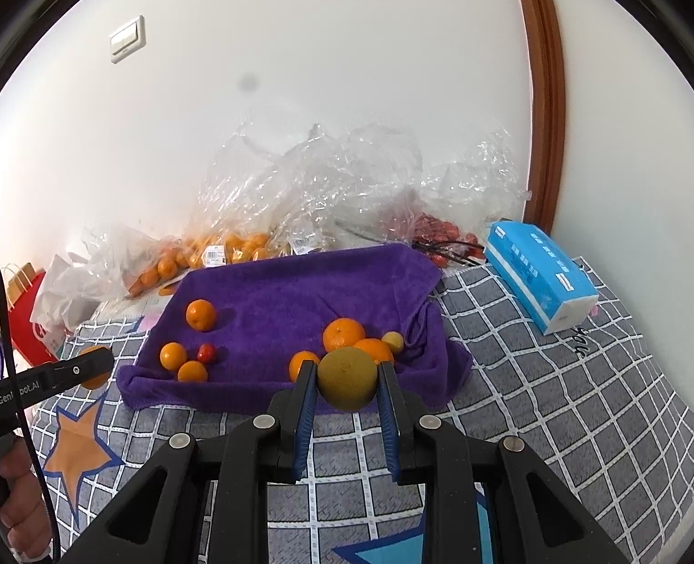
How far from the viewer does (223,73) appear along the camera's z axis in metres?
0.346

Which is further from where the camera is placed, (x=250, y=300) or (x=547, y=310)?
(x=250, y=300)

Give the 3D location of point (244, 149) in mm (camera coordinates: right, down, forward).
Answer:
(-148, -194, 356)

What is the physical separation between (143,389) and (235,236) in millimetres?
286

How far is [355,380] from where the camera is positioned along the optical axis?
103 mm

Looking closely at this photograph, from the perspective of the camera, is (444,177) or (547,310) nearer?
(547,310)

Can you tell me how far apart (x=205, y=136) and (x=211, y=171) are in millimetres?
100

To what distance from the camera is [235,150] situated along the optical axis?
356 mm

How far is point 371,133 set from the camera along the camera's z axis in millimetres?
268

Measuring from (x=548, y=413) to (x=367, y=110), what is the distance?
1.616ft

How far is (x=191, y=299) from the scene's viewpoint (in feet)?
1.158

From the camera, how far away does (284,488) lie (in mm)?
172

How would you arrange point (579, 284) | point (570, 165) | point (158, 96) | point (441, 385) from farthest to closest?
1. point (570, 165)
2. point (158, 96)
3. point (579, 284)
4. point (441, 385)

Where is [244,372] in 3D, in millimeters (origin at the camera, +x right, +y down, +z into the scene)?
(-107, 93, 268)

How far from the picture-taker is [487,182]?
40.0cm

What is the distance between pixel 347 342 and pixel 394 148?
0.716 ft

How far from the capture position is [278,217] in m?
0.430

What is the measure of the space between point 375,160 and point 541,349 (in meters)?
0.280

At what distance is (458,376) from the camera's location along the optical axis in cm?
22.7

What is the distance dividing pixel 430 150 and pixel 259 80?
32.6 cm

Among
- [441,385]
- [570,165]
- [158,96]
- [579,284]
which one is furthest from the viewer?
[570,165]

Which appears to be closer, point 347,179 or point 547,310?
point 547,310

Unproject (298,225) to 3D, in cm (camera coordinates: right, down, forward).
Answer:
(-7.1, -8.3, 39.9)
